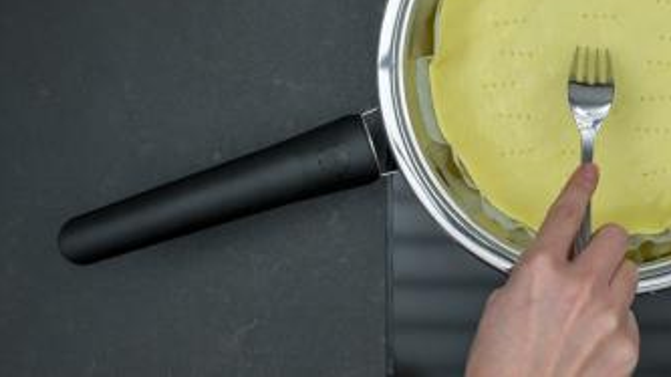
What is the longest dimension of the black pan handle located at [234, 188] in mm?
Based on the photo, the length of the black pan handle located at [234, 188] is estimated at 198 mm.

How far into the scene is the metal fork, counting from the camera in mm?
The camera sees the metal fork at a depth of 928 mm.

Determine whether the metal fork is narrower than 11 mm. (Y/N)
N.

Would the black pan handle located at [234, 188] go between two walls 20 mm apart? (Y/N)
N.

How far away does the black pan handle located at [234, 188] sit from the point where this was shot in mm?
In camera coordinates, the black pan handle located at [234, 188] has a depth of 978 mm.

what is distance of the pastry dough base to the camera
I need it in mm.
The camera depth at the pastry dough base is 958 mm.

